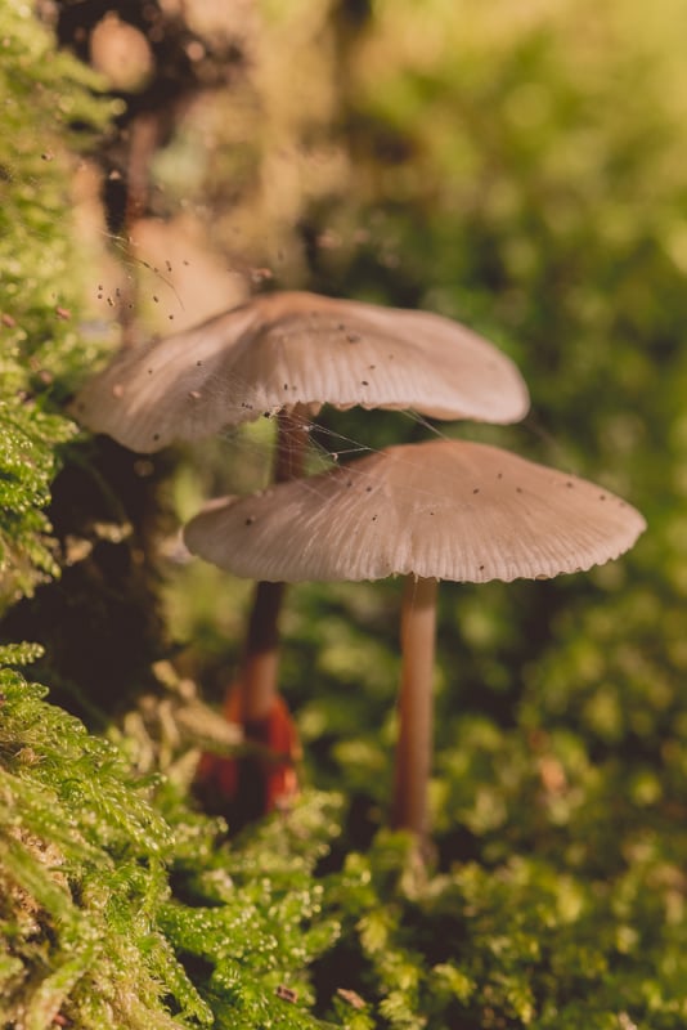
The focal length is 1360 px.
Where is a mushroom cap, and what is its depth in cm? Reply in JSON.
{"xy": [420, 522], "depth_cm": 9.2}
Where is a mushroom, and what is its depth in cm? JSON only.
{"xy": [291, 389], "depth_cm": 9.3}
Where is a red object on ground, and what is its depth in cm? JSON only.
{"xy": [254, 771], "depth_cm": 11.4}
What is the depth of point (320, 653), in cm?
14.5
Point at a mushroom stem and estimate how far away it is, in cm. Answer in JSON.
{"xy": [269, 592], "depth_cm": 11.2}
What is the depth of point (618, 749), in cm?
13.7
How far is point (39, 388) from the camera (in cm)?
10.4
